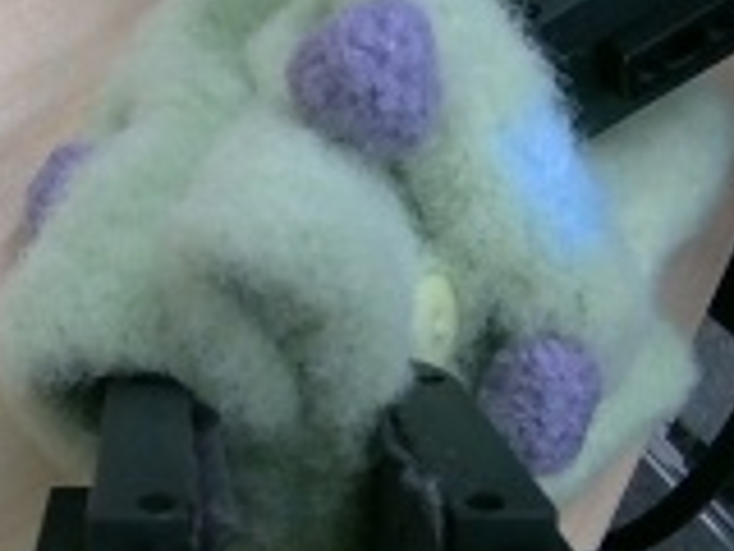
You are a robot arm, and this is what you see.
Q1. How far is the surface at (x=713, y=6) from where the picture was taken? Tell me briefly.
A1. Maybe 135 mm.

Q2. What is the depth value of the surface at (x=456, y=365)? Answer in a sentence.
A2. That's 103 mm.

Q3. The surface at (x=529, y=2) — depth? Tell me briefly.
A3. 132 mm.

